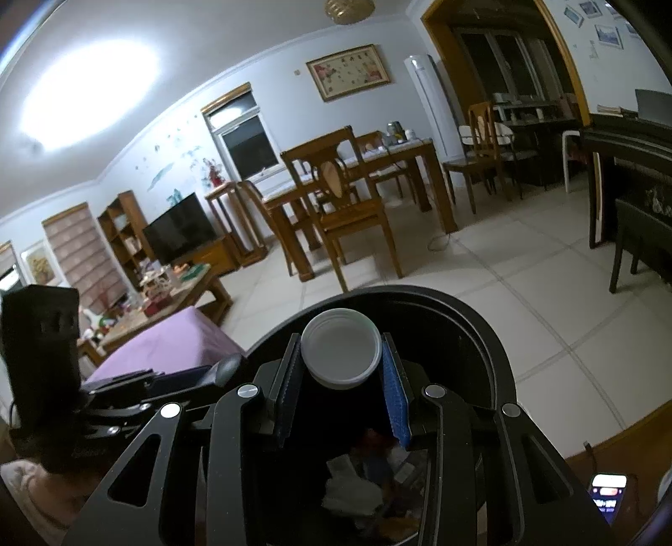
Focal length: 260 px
**Question:** How far do you reckon the round white lid @ column 341, row 350 is from point column 344, row 372? Not visible? Then just say "N/A".
**Answer:** 1.0 cm

**Question:** What is the distance between point column 340, row 344 and point column 418, row 180, measured point to point?
**Answer:** 286.2 cm

**Question:** Give me the range from the camera to point column 515, row 352.
**Answer:** 91.0 cm

